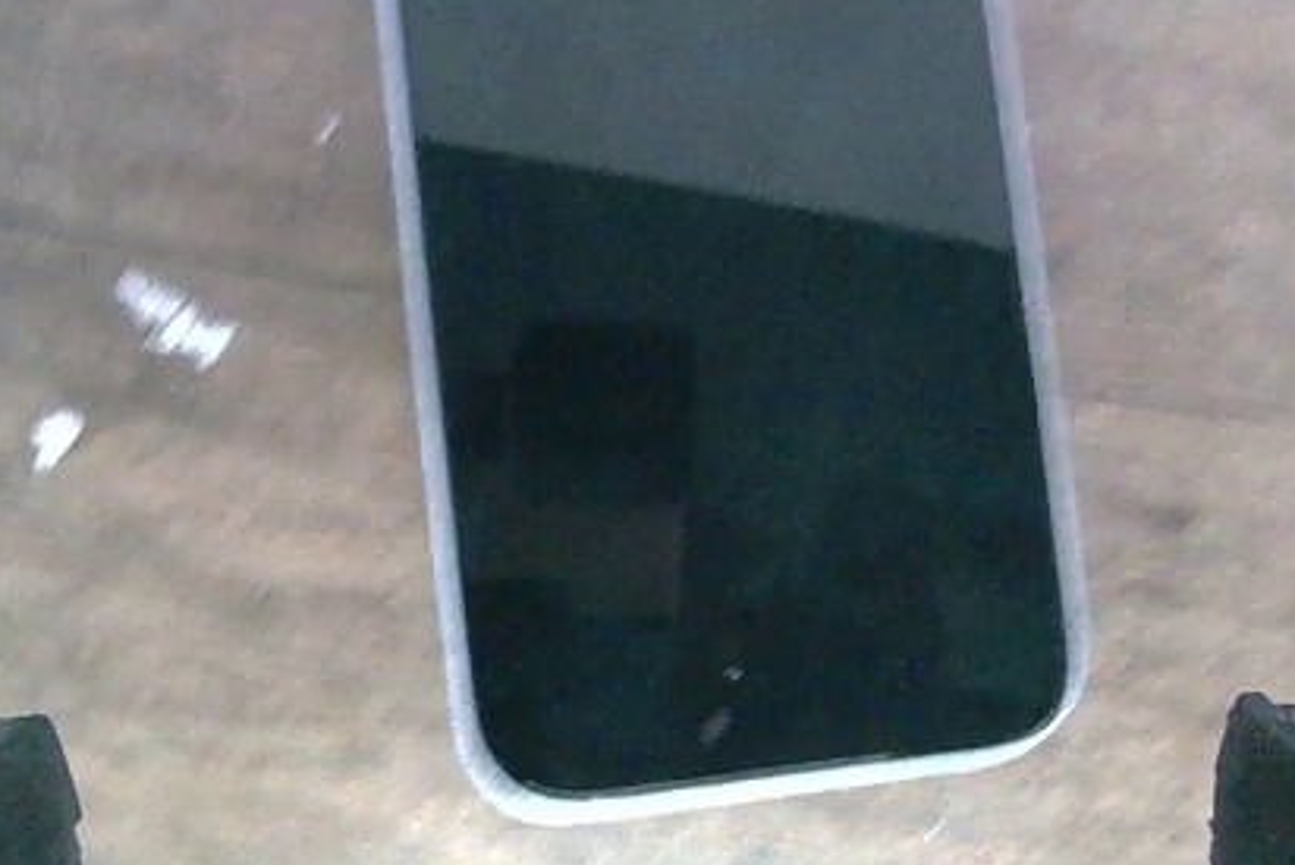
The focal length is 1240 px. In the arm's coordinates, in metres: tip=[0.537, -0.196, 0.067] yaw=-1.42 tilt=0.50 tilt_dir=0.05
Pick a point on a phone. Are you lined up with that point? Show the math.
Phone: at (743, 445)
Spot straight below the gripper: (623, 675)
Offset right in the picture ≈ 0.014 m
Offset up in the picture ≈ 0.025 m
Picture right, in the arm's axes = (cos(yaw), sin(yaw)) = (cos(-1.42), sin(-1.42)) = (0.150, -0.989)
Picture up, in the arm's axes = (-sin(yaw), cos(yaw)) = (0.989, 0.150)
Move = offset right × picture right + offset up × picture up = 0.014 × (0.150, -0.989) + 0.025 × (0.989, 0.150) = (0.027, -0.010) m
Goal = tip + move = (0.537, -0.196) + (0.027, -0.010) = (0.564, -0.206) m
Distance to move = √(0.027² + (-0.010)²) = 0.029 m
Lined up (within 0.02 m)? 0.029 ≥ 0.02, so no
